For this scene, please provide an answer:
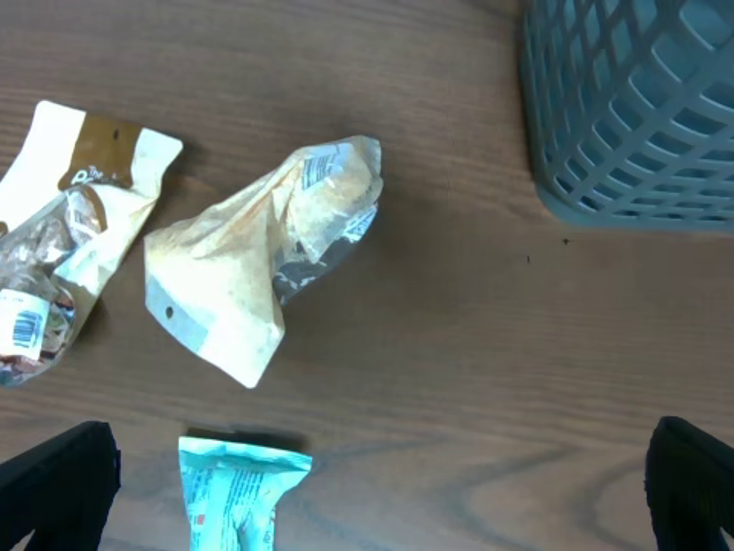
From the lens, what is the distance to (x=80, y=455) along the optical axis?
0.271 ft

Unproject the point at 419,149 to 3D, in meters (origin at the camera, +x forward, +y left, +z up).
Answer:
(0.426, -0.045, 0.108)

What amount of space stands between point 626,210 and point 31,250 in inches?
16.72

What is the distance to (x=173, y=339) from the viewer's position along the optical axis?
1.151ft

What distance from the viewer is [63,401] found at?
329 millimetres

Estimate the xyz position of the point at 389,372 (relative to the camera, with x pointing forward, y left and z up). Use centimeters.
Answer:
(36.2, -1.6, -7.1)

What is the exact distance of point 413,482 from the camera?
13.39 inches

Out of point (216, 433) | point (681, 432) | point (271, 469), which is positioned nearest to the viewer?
point (681, 432)

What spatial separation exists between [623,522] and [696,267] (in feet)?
0.711

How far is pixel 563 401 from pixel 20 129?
47.4 centimetres

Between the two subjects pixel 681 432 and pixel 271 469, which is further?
pixel 271 469

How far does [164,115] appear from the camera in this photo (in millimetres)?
408

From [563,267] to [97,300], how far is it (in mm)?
359

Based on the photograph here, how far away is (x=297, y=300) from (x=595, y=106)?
0.771ft

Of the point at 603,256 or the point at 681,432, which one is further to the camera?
the point at 603,256

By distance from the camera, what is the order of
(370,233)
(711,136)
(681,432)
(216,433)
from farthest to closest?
(370,233) → (216,433) → (711,136) → (681,432)

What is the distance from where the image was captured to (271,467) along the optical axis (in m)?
0.307

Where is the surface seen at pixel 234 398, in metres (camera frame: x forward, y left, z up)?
(0.343, 0.093, -0.086)

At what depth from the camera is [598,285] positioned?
0.405m

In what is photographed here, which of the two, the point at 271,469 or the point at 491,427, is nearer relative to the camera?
the point at 271,469

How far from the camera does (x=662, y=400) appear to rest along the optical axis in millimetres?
380

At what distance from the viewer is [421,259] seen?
1.291ft

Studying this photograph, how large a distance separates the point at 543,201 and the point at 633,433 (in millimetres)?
191
